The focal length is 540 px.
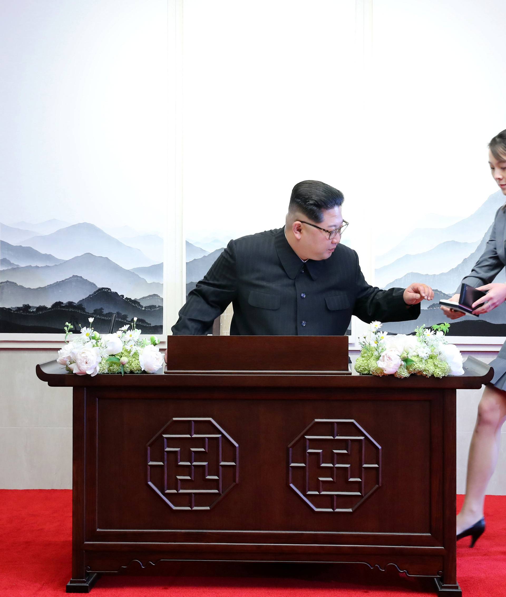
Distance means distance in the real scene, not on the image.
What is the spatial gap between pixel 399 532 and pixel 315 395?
64cm

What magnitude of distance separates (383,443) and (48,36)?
3621mm

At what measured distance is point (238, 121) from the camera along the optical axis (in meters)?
3.83

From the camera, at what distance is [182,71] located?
3.84 m

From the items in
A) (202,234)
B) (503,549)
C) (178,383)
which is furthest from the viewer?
(202,234)

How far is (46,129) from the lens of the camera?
390 centimetres

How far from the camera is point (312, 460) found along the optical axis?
2.20 metres

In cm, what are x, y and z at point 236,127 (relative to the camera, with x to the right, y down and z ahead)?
(-11, -121, 382)

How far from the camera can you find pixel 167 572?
241 cm

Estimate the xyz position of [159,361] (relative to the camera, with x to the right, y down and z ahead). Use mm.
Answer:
(-394, 263, 2270)

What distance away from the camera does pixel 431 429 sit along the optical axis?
2.18 metres

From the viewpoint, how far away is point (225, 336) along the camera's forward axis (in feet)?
7.44

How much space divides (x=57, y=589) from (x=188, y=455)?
31.0 inches

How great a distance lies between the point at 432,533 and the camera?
216cm

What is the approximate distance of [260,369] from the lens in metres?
2.21

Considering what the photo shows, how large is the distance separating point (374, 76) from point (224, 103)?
3.51 ft

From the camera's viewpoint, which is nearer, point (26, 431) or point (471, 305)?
point (471, 305)

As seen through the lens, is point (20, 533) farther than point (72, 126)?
No

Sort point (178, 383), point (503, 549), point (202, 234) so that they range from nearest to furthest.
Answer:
1. point (178, 383)
2. point (503, 549)
3. point (202, 234)

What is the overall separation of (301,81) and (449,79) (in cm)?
103

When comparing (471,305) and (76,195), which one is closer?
(471,305)

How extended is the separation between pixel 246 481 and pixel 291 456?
0.69ft

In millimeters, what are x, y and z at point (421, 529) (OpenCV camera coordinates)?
(678, 929, 2174)
